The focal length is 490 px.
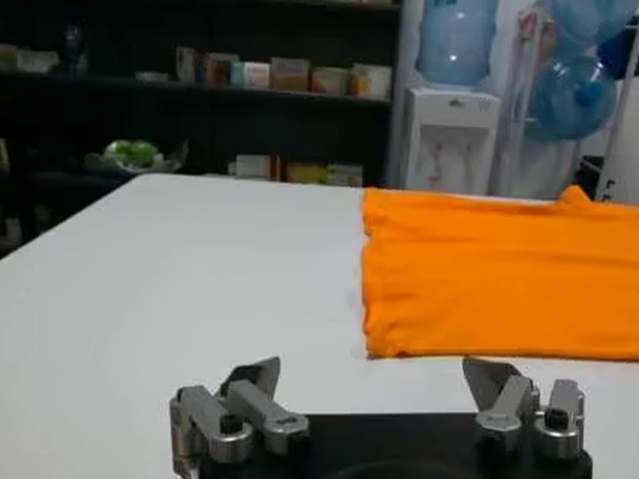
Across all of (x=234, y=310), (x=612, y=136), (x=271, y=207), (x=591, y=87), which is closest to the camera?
(x=234, y=310)

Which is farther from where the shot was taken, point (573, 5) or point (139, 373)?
point (573, 5)

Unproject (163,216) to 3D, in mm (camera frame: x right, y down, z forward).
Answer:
(-195, -29, 634)

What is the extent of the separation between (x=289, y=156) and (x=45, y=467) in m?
1.930

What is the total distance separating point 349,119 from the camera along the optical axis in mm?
2058

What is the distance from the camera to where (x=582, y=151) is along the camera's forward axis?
1998 millimetres

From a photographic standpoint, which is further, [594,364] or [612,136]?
[612,136]

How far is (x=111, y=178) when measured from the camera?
1963 mm

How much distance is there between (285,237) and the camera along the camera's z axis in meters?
0.584

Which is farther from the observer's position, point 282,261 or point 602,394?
point 282,261

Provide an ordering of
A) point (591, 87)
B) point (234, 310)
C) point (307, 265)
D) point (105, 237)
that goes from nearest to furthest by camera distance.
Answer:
point (234, 310)
point (307, 265)
point (105, 237)
point (591, 87)

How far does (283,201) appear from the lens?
711 millimetres

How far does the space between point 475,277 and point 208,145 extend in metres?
1.820

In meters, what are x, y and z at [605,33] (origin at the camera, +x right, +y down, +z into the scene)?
(0.936, -0.673, 1.549)

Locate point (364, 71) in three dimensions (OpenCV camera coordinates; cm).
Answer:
(16.6, -61.3, 179.9)

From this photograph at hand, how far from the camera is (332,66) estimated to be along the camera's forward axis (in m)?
2.023

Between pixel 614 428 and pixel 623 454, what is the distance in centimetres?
2.3

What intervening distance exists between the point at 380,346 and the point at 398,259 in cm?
18.0

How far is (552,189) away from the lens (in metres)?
2.100

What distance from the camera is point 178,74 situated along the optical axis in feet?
6.677

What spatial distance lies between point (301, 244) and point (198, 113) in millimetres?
1698

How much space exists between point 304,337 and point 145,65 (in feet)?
6.547

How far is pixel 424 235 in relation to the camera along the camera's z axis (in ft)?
1.972
